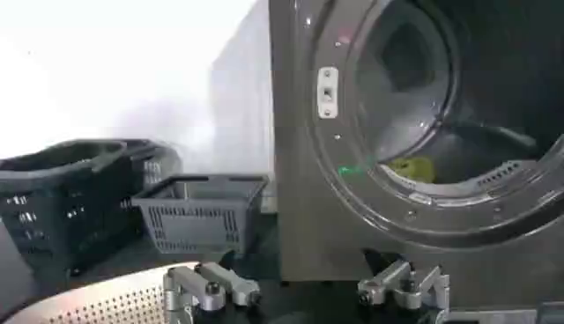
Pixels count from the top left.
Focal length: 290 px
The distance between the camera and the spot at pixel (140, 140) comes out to 53.4cm.
